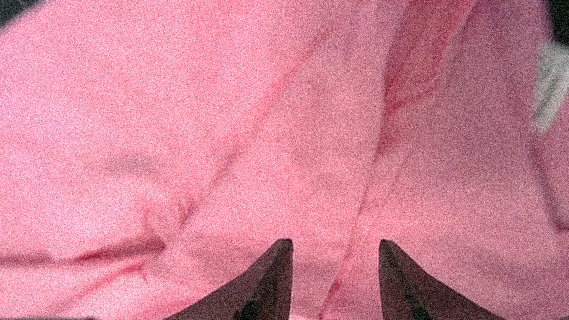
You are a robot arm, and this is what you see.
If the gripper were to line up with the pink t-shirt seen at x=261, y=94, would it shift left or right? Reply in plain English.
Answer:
To grasp the pink t-shirt seen at x=261, y=94, the jaws have to slide left.
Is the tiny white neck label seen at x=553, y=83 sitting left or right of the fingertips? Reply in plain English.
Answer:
The lateral correction needed for the tiny white neck label seen at x=553, y=83 is to the right.
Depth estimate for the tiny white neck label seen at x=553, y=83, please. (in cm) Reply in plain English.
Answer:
The camera's distance to the tiny white neck label seen at x=553, y=83 comes out to 15.8 cm.
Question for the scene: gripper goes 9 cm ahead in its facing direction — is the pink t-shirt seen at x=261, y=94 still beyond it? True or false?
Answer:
false
